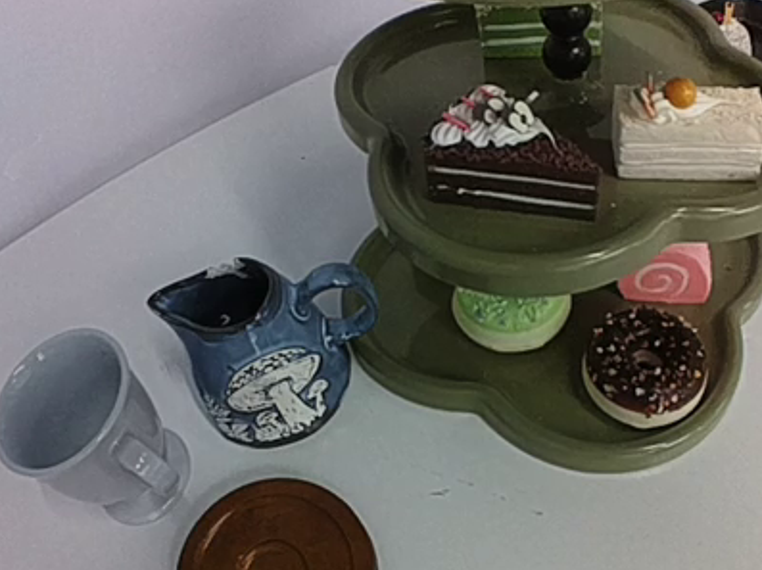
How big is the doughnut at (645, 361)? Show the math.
Physical span ≈ 6.6 cm
Opposite edges: (587, 348), (704, 387)
Span in pixels = √((704 - 587)² + (387 - 348)²) = 123 px
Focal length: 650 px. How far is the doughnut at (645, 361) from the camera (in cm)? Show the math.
Depth = focal length · physical span / span in pixels = 650 · 6.6 / 123 = 34.9 cm
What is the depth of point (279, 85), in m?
0.61
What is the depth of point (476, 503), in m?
0.33
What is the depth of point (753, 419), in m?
0.33
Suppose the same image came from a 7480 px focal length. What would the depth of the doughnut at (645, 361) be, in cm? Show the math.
Depth = focal length · physical span / span in pixels = 7480 · 6.6 / 123 = 401.4 cm
